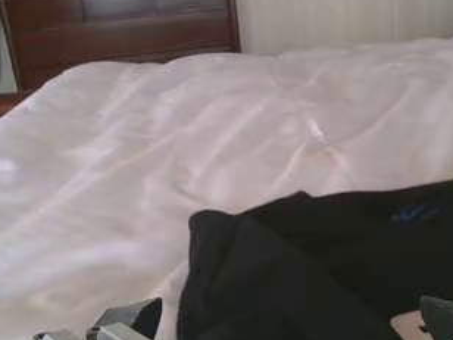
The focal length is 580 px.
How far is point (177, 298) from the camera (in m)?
0.407
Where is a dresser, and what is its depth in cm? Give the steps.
Pixel: (162, 13)
Opposite edges: (7, 39), (234, 4)
Size in pixels = √((234 − 7)² + (39 − 4)²) = 230 px
Actual size ≈ 113.8 cm
Depth = focal length × actual size ÷ size in pixels = 580 × 113.8 ÷ 230 = 287.0 cm
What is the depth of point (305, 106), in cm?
85.8
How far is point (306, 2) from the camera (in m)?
3.450
